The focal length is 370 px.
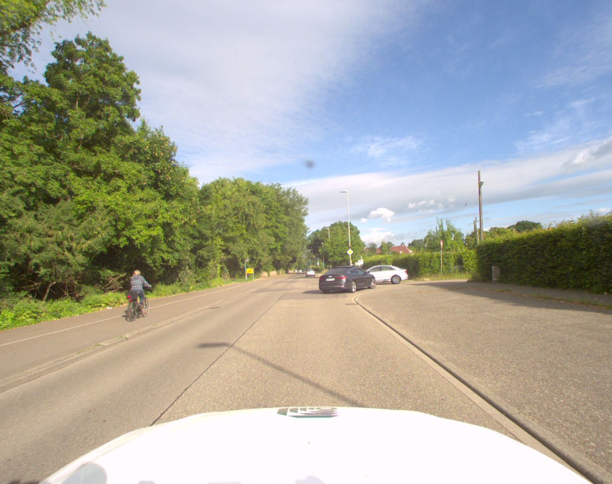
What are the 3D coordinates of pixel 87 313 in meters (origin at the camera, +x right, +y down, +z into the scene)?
(-8.81, 2.84, 14.53)

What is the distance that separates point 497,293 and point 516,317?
16.7 feet

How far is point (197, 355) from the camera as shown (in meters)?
6.70

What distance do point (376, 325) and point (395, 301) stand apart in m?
5.31

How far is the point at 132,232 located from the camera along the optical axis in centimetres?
1733

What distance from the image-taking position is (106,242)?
17.5 metres

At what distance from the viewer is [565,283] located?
12900 millimetres

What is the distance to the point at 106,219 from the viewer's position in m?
15.8

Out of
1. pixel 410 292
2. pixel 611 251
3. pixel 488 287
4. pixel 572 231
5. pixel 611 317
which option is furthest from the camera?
pixel 410 292

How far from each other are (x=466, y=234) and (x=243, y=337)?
39358mm

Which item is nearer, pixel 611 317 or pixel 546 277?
pixel 611 317

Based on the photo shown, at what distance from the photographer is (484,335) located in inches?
283

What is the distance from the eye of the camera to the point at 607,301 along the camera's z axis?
9525 mm

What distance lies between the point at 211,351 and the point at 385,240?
26701 millimetres

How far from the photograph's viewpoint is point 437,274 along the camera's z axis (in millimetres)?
28766

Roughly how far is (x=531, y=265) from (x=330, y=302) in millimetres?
8120

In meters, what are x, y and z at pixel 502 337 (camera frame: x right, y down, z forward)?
(3.70, 1.78, 6.87)

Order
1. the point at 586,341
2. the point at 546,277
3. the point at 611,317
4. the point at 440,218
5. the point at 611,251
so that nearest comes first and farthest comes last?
the point at 586,341 → the point at 611,317 → the point at 611,251 → the point at 546,277 → the point at 440,218

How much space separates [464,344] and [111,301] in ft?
50.0

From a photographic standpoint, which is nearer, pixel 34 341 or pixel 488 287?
pixel 34 341

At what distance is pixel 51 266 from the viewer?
16.3m

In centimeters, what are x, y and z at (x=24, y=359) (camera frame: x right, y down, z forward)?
(-560, 231, 709)

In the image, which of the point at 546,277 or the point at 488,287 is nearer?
the point at 546,277
